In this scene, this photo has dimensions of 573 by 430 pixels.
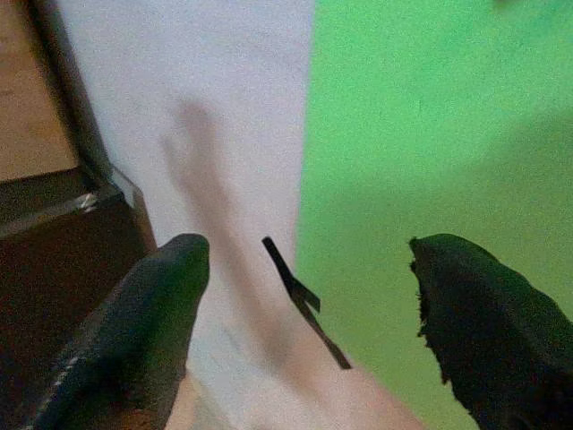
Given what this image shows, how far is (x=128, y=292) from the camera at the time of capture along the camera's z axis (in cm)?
6.8

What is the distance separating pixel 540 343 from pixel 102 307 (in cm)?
7.7

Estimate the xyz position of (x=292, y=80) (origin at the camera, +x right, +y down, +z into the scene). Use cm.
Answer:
(0.3, -7.1, 19.8)

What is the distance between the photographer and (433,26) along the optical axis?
12.9cm

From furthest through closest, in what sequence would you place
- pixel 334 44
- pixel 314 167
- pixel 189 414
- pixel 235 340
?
pixel 189 414, pixel 235 340, pixel 314 167, pixel 334 44

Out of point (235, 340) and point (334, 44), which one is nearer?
point (334, 44)

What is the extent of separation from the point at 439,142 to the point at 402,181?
0.090 ft

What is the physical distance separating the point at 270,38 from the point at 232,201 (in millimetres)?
158

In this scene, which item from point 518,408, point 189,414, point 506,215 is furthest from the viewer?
point 189,414

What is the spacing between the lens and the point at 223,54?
235 millimetres

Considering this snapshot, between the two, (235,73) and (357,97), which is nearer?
(357,97)

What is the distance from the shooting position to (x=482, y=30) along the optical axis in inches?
4.64

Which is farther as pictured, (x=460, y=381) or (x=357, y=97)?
(x=357, y=97)

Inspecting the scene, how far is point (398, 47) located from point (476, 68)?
3.2 cm

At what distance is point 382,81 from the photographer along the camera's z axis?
0.508 feet

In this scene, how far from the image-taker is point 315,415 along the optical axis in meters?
0.406

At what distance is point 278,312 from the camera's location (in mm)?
351

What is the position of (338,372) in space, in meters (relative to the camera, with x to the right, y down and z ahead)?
(0.044, 0.137, 0.307)

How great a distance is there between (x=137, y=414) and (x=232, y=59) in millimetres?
214

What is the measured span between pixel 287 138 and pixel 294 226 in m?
0.067

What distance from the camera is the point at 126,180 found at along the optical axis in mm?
552

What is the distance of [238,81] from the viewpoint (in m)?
0.237

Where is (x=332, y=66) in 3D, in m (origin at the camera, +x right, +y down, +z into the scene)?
(0.022, -0.069, 0.173)
